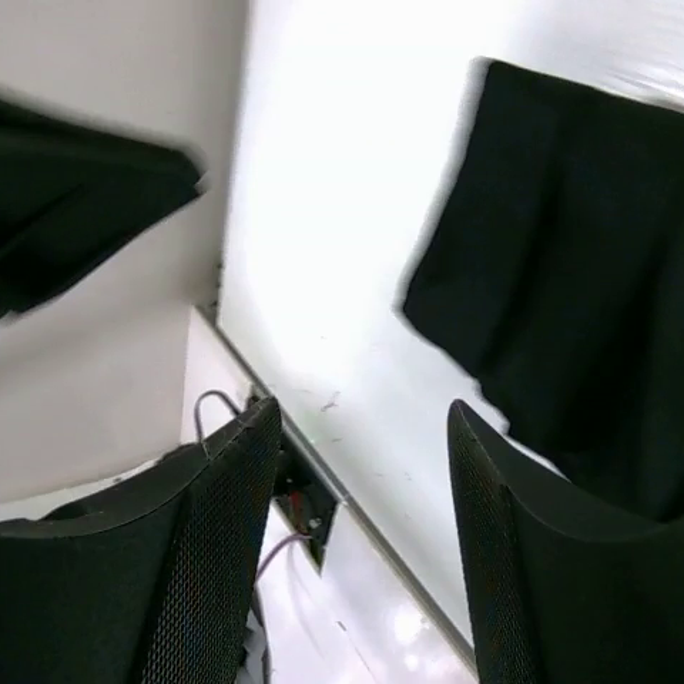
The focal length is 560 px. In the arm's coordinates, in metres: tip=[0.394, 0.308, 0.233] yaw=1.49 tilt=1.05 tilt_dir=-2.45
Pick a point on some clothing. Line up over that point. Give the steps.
Clothing: at (623, 277)
Spot straight below the gripper: (666, 332)
Error right in the image: about -0.020 m
Error up in the image: about 0.024 m
Image right, in the arm's axes = (cos(yaw), sin(yaw)) = (cos(1.49), sin(1.49)) = (0.081, 0.997)
Image up, in the arm's axes = (-sin(yaw), cos(yaw)) = (-0.997, 0.081)
Move = error right * image right + error up * image up = -0.020 * (0.081, 0.997) + 0.024 * (-0.997, 0.081) = (-0.026, -0.018) m
New position = tip + move = (0.394, 0.308) + (-0.026, -0.018) = (0.368, 0.290) m
Length of the move = sqrt((-0.026)^2 + (-0.018)^2) = 0.032 m
Lined up before moving (within 0.02 m)? 0.032 >= 0.02, so no
